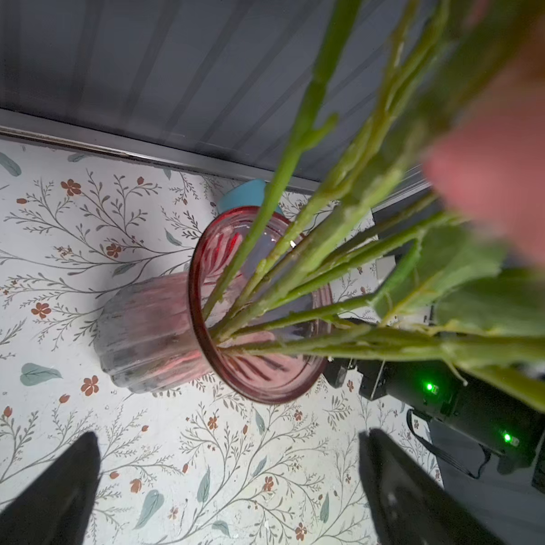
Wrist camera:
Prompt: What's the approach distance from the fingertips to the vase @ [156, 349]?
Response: approx. 10.1 centimetres

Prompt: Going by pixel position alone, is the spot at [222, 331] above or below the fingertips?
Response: above

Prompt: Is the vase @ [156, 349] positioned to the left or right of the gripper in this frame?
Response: left

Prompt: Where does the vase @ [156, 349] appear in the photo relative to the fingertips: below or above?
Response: above

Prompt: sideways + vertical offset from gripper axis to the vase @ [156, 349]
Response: 5.0 centimetres to the left, then 4.9 centimetres down

